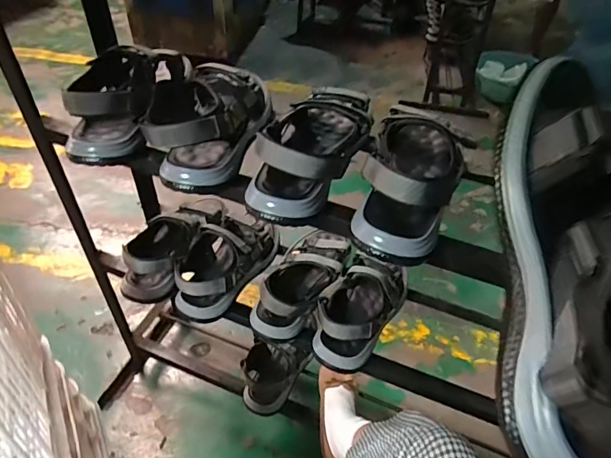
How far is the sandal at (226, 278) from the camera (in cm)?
79.6
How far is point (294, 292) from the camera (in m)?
0.73
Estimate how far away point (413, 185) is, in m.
0.47
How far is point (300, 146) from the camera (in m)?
0.51
